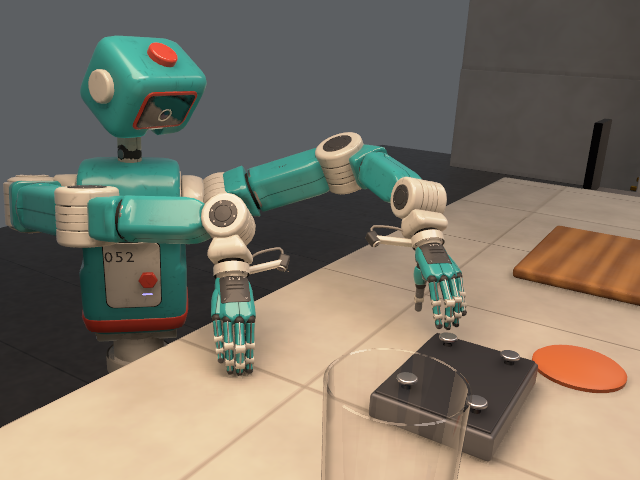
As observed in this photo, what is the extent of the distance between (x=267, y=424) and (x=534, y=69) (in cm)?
687.8

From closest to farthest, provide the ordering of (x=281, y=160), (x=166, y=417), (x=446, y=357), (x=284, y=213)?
1. (x=166, y=417)
2. (x=446, y=357)
3. (x=281, y=160)
4. (x=284, y=213)

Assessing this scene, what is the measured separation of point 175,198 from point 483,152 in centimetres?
683.6

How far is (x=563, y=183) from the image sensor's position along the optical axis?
676.4 centimetres

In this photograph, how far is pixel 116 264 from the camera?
1001mm

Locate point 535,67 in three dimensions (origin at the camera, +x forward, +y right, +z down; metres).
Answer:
(6.700, 2.374, -1.900)

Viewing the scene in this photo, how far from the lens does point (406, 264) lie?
3.626ft

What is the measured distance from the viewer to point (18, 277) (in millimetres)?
3319

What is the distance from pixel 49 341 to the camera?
2.64m

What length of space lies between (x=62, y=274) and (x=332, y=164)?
2842 millimetres

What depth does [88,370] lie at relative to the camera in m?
2.43

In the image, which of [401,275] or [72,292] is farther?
[72,292]

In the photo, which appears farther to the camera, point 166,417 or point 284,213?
point 284,213

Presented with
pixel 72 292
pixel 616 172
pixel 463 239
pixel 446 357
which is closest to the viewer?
pixel 446 357

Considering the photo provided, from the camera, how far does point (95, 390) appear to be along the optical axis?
0.66 m

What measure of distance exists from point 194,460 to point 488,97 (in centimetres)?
702.5

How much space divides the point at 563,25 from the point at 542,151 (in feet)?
4.39

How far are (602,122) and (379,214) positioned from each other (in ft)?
6.20

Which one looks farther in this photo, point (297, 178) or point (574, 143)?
point (574, 143)

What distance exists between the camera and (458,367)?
0.68m

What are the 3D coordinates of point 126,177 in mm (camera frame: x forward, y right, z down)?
(948, -302, -97)

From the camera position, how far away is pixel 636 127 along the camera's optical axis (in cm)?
628.5

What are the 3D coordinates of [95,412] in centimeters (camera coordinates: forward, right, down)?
(61.7, -22.8, 17.5)
